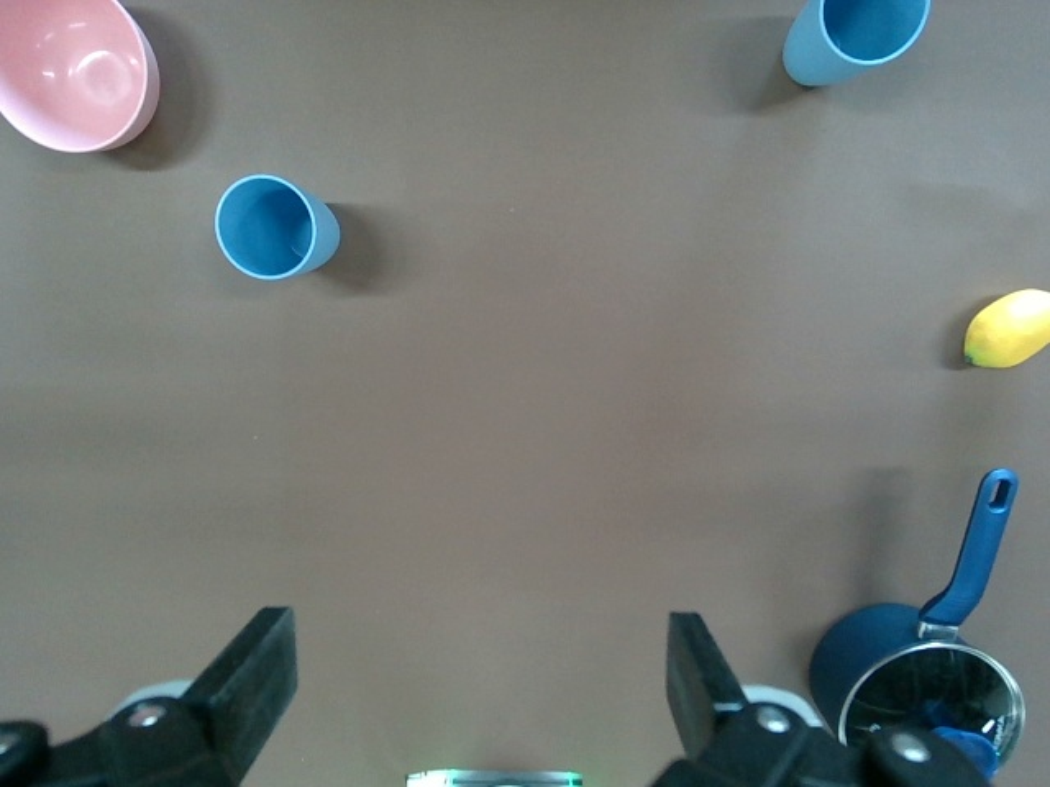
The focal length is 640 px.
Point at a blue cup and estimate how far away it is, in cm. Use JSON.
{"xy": [829, 53], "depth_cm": 47.3}
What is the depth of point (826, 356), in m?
0.61
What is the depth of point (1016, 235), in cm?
58.2
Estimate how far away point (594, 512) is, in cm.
64.4
